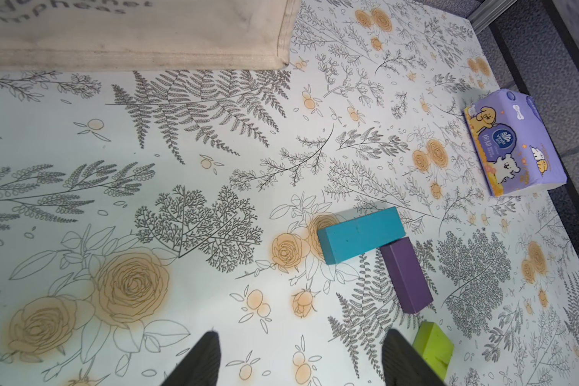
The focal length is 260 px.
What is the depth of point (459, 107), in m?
0.406
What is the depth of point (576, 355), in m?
0.349
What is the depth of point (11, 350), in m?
0.127
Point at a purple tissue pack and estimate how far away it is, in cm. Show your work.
Position in the image: (516, 151)
Edges: (494, 92), (532, 192)
Size in pixels = √((532 - 494)² + (192 - 92)²) = 107 px
True size ≈ 13.7 cm
Depth = focal length · true size / size in pixels = 260 · 13.7 / 107 = 33.3 cm
